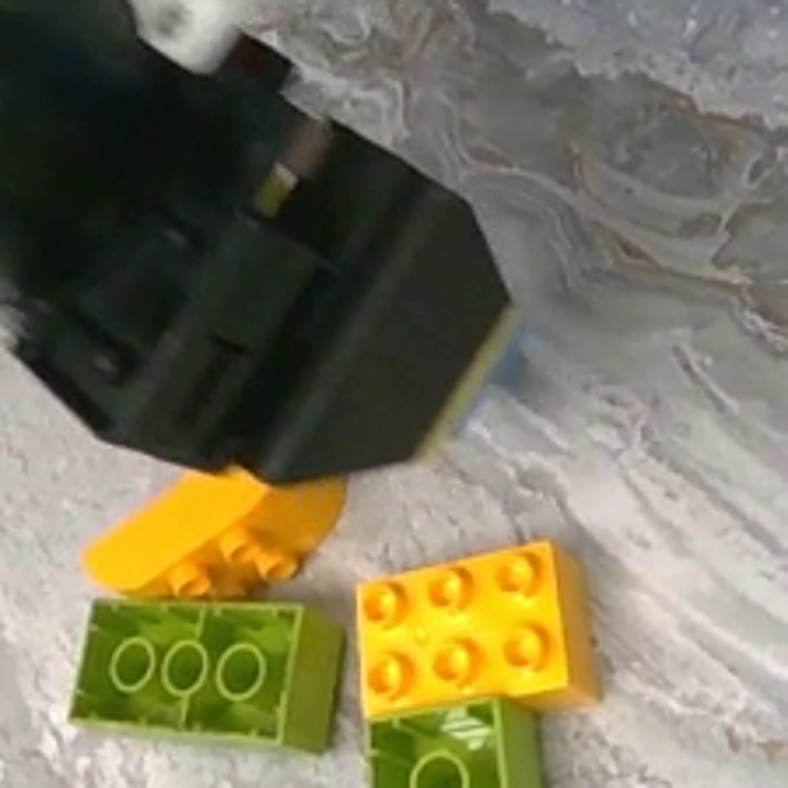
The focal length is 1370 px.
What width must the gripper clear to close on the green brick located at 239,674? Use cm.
Around 3.1cm, I'd say.

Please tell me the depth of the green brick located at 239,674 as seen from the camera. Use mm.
Roughly 322mm.

